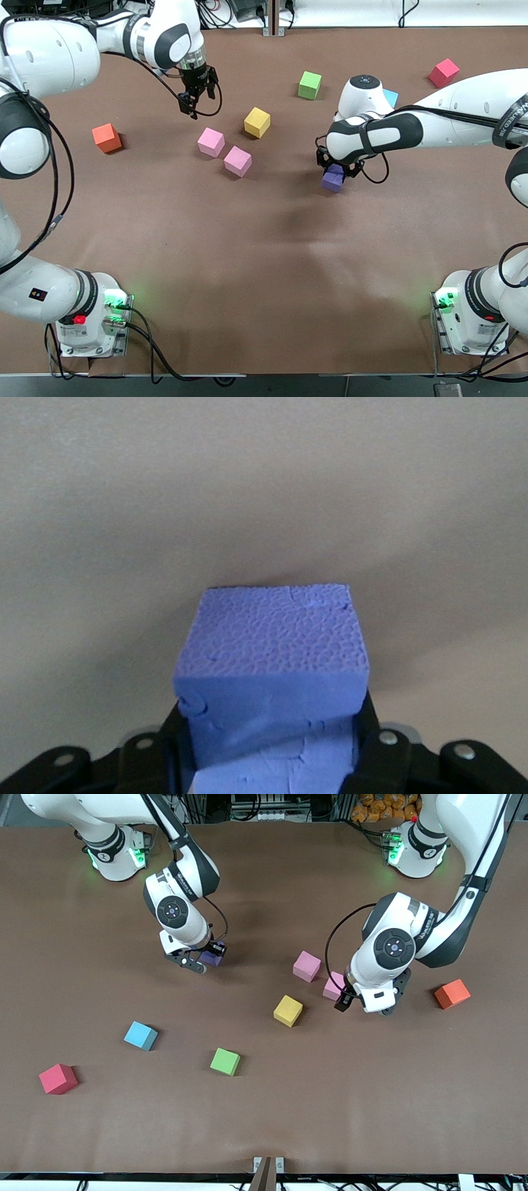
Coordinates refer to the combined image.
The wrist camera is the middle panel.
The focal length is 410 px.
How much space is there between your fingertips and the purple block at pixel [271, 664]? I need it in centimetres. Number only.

4.5

